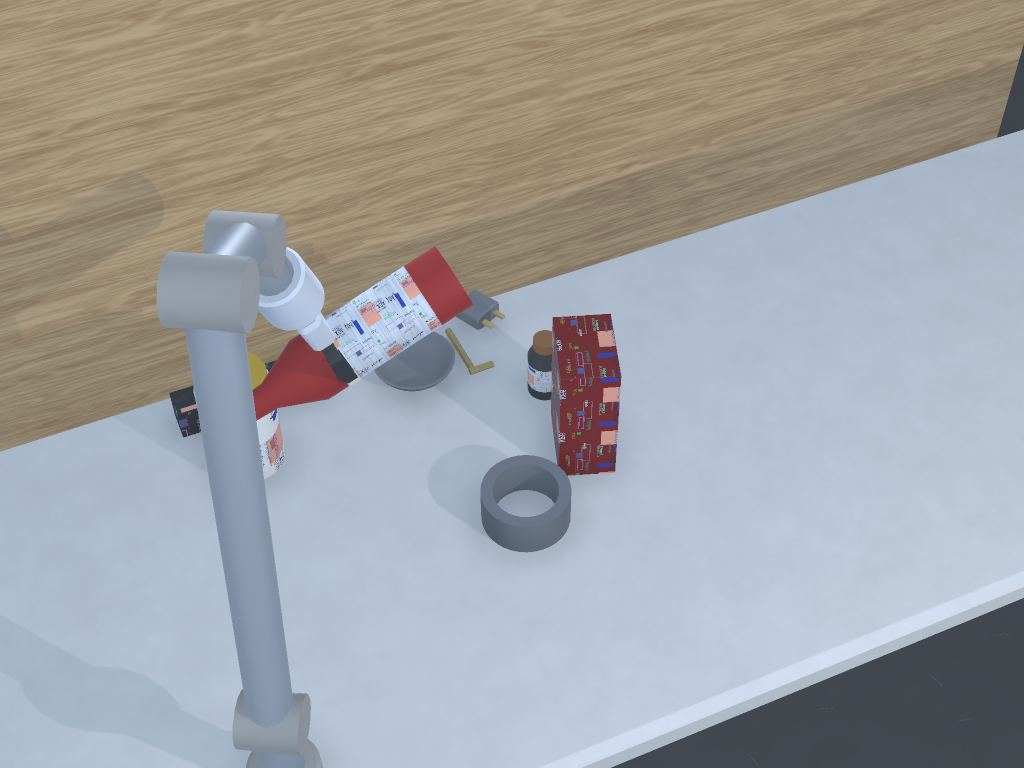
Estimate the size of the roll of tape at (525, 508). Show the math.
Actual size ~ 11.3 cm
Edges: (525, 455), (525, 551)
Size in the image = 551 - 455 = 96 px
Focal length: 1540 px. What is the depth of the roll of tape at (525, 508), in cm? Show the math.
Depth = focal length * actual size / size in the image = 1540 * 11.3 / 96 = 181.3 cm
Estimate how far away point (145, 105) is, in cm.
201.1
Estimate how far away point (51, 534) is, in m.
1.77
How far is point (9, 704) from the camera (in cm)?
162.3
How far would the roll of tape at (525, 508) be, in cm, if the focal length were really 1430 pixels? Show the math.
Depth = focal length * actual size / size in the image = 1430 * 11.3 / 96 = 168.3 cm
